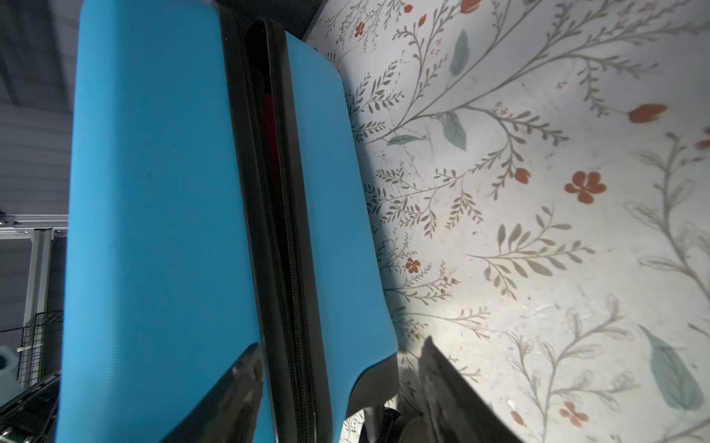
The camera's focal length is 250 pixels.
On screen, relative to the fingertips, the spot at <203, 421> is lower.
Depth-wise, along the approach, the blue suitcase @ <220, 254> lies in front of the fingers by 6.3 cm.
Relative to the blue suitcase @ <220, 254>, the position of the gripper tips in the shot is lower.
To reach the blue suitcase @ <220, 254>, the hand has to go left.
